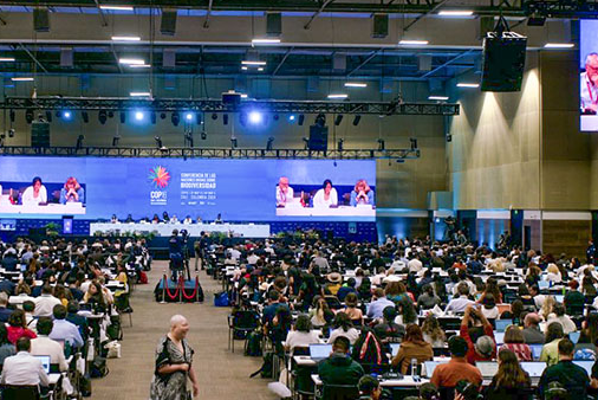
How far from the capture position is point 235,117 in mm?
38878

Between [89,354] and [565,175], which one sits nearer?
[89,354]

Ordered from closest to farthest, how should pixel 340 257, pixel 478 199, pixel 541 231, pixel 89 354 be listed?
pixel 89 354 < pixel 340 257 < pixel 541 231 < pixel 478 199

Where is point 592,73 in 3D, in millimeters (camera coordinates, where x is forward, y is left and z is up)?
(15600, -5021, 2177)

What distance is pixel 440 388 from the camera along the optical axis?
26.2ft

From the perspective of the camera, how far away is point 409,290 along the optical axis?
1639 cm

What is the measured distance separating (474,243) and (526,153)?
522cm

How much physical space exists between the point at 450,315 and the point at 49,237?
21.9 metres

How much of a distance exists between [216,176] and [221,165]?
558mm

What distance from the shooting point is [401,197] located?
4028 centimetres

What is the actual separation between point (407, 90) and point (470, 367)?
110 ft

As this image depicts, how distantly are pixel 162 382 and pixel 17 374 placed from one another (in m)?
1.38

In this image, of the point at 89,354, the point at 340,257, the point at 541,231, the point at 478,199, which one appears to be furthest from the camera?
the point at 478,199

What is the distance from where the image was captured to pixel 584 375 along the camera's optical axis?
7767 millimetres

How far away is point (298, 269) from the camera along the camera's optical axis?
1923 cm

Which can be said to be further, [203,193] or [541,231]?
[203,193]

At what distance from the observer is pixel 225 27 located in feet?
89.7

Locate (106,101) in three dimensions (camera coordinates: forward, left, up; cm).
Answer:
(3052, 685, 352)

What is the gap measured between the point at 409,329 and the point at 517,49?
8156 millimetres

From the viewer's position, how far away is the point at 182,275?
25.1 metres

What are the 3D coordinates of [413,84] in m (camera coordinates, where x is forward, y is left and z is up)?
(40.95, -5.21, 5.34)

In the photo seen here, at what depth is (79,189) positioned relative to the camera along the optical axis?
118 feet

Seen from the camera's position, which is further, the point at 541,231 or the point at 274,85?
the point at 274,85
